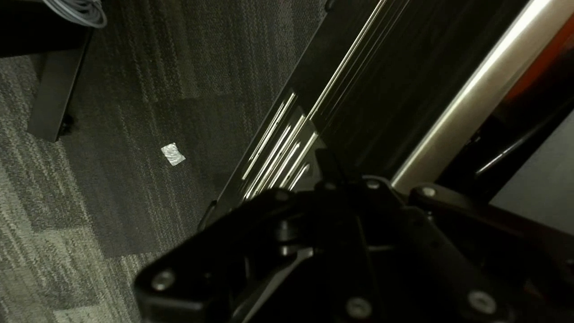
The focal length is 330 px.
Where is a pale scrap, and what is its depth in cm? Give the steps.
Location: (173, 154)
Edges: (166, 145), (179, 163)
Apparent span = sqrt((179 - 166)^2 + (163 - 145)^2) = 22 px
True span: about 6.8 cm
Distance from the camera = focal length * true span / apparent span = 330 * 6.8 / 22 = 102.0 cm
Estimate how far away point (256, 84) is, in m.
0.96
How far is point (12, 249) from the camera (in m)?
1.13
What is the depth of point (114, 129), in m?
0.97
